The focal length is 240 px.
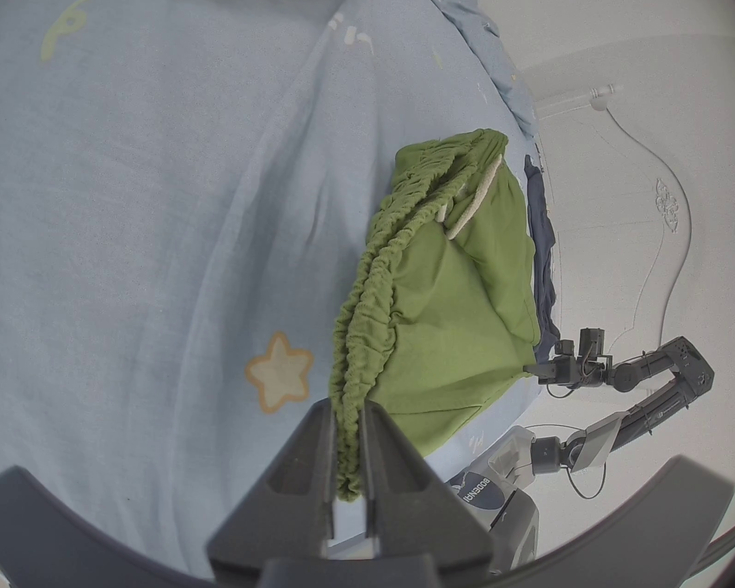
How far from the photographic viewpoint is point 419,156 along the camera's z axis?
0.159 metres

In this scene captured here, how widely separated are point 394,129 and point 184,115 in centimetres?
15.4

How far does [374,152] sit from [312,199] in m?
0.069

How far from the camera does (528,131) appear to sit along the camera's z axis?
2.224ft

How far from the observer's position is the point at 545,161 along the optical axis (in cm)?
92.5

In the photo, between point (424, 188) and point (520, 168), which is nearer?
point (424, 188)

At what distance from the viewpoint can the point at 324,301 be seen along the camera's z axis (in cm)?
12.5

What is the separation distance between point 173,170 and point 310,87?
99 millimetres

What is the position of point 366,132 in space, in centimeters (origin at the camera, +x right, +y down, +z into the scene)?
(0.1, -11.3, 14.8)

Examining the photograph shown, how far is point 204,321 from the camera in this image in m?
0.083

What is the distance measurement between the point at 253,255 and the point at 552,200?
1266 millimetres

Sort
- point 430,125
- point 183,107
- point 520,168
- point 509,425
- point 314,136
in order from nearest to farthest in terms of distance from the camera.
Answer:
point 183,107 → point 314,136 → point 430,125 → point 509,425 → point 520,168

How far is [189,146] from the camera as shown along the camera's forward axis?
74 millimetres

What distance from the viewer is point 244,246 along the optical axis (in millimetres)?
95

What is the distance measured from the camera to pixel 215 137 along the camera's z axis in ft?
0.268

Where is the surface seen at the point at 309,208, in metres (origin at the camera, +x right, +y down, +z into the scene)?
(-0.030, -0.045, 0.118)

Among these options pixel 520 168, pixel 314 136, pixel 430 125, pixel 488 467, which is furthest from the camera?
pixel 520 168

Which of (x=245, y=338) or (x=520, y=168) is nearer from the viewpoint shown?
(x=245, y=338)

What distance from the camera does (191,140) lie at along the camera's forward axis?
0.075m

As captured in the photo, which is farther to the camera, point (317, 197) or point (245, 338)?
point (317, 197)

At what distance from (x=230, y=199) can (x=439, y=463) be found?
0.953 ft

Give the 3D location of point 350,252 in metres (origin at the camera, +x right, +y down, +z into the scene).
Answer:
(-0.010, -0.024, 0.138)

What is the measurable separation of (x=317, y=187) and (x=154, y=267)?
0.291 feet
